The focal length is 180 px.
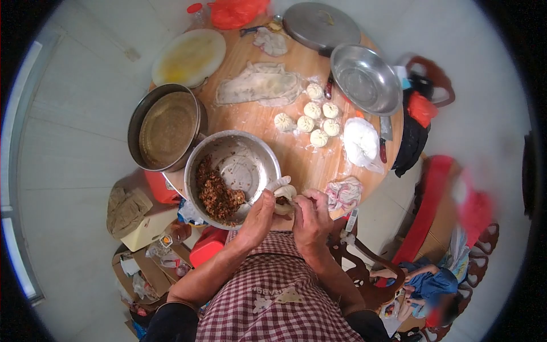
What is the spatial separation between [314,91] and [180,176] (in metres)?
0.653

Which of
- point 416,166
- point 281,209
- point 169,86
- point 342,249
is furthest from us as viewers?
point 416,166

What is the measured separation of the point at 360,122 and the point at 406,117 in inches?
17.88

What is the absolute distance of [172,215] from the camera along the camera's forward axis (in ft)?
3.700

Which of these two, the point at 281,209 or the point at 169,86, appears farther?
the point at 169,86

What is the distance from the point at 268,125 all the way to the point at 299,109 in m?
0.145

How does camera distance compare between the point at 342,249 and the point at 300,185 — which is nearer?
the point at 300,185

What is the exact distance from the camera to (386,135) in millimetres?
657

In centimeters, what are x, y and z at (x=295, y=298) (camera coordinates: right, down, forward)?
(4.8, 21.0, 24.1)

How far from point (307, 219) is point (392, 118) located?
718mm

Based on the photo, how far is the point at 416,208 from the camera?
4.027 ft

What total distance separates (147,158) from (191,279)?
61.9 cm

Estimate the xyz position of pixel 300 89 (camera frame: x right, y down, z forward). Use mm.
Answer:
(137, -357, 672)

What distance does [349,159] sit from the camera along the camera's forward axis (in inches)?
26.19

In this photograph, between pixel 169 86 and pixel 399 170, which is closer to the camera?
pixel 169 86

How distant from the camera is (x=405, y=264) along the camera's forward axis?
3.138 feet

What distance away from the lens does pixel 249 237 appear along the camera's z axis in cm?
30.0

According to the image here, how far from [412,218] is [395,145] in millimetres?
1045

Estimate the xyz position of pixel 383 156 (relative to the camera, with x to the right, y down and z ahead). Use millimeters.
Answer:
(508, -80, 645)

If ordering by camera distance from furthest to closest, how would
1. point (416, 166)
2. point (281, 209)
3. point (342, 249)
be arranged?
point (416, 166)
point (342, 249)
point (281, 209)

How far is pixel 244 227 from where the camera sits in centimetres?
31.8

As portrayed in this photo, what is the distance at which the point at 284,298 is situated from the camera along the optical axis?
0.234 meters

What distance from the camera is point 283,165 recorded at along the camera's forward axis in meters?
0.674
